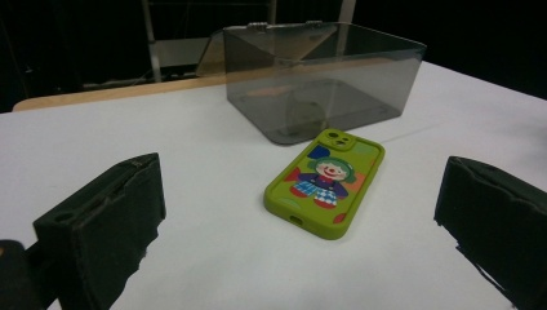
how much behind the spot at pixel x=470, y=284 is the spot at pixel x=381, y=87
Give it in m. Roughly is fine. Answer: 0.16 metres.
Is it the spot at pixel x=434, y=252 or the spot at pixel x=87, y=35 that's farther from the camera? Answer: The spot at pixel x=87, y=35.
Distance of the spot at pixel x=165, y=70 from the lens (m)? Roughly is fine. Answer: 1.68 metres.
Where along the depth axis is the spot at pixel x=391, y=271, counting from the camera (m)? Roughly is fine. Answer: 0.20 metres.
